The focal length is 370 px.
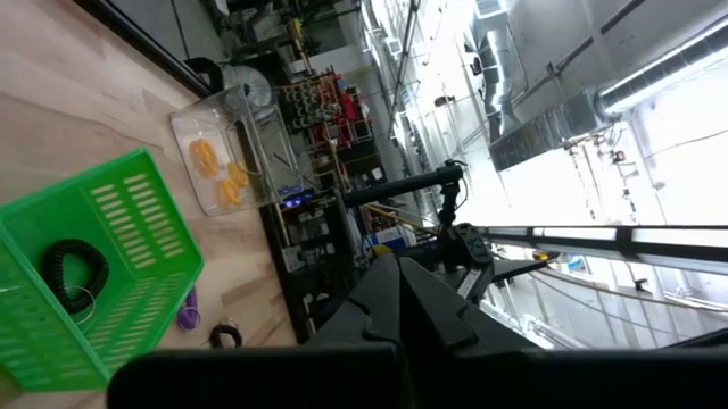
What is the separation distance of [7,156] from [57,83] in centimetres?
11.3

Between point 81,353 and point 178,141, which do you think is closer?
point 81,353

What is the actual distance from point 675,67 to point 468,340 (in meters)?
2.501

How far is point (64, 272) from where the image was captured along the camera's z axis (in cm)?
26.7

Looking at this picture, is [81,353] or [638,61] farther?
[638,61]

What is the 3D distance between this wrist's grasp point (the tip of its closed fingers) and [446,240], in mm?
637

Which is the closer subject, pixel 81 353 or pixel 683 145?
pixel 81 353

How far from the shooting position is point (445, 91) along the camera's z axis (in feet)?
14.296

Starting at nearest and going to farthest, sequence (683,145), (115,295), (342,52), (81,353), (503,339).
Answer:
(503,339)
(81,353)
(115,295)
(683,145)
(342,52)

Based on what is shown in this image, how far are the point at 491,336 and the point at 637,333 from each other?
372.7 cm

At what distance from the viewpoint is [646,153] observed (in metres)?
2.423

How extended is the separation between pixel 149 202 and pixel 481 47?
12.931 ft

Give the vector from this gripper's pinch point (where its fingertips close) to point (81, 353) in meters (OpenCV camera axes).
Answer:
(-0.165, 0.060, 0.088)

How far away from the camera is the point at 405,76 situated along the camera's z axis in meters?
4.329

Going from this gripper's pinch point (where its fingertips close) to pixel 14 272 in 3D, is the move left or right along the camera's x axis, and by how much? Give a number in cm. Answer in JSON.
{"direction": "left", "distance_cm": 18.4}

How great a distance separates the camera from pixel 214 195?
55.8cm

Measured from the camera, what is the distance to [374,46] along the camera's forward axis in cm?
427.1

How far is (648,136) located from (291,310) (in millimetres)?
2651

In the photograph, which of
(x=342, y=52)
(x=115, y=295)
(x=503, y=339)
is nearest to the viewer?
(x=503, y=339)

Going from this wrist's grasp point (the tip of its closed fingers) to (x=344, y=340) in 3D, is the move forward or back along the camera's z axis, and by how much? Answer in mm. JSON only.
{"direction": "back", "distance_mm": 50}

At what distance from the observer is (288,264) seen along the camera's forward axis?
84.3cm

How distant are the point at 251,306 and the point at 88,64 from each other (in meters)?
0.403

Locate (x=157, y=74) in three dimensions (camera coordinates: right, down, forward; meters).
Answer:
(-0.324, -0.207, 0.565)

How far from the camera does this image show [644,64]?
223.8 cm

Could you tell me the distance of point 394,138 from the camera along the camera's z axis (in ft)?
14.373

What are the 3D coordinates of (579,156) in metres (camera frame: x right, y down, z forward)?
(1.699, -0.415, 2.929)

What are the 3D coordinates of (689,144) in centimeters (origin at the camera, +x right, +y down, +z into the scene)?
(191.0, -37.4, 215.8)
